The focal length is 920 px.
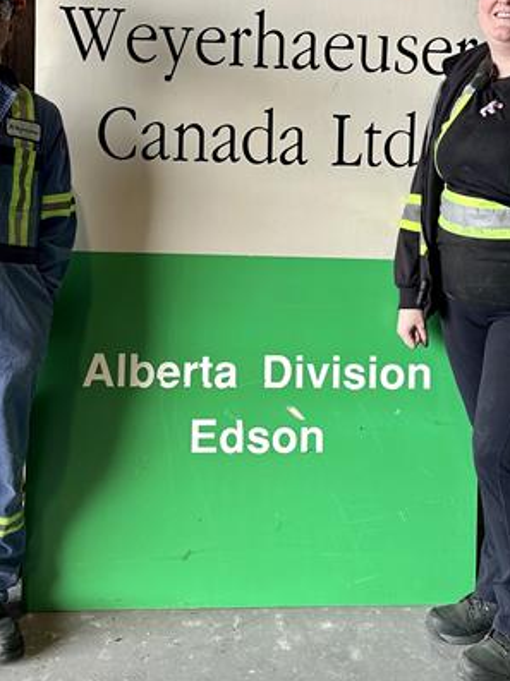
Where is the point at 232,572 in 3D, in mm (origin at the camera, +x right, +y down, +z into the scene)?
(-64, 660, 2763)

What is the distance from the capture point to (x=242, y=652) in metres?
2.59

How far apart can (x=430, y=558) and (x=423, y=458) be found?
0.97ft

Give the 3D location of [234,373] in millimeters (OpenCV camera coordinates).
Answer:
(-59, 89, 2681)

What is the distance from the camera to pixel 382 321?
2.68 m

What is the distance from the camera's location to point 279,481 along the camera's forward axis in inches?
107

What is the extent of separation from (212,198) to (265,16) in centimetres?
54

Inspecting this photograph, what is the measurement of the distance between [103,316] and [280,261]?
0.53 meters

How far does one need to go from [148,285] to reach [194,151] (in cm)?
40

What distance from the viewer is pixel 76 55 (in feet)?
8.17

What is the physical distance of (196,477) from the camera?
8.91 feet

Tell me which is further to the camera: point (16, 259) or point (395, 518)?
point (395, 518)

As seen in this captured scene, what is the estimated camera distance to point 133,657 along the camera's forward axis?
8.40 feet

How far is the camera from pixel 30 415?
257 centimetres

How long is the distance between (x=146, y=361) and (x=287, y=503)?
1.91 feet

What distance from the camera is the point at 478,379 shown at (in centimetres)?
251

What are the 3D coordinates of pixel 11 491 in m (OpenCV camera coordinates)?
(-0.64, 0.39, 2.50)

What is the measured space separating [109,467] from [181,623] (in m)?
0.48

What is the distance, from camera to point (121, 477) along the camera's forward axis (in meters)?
2.70
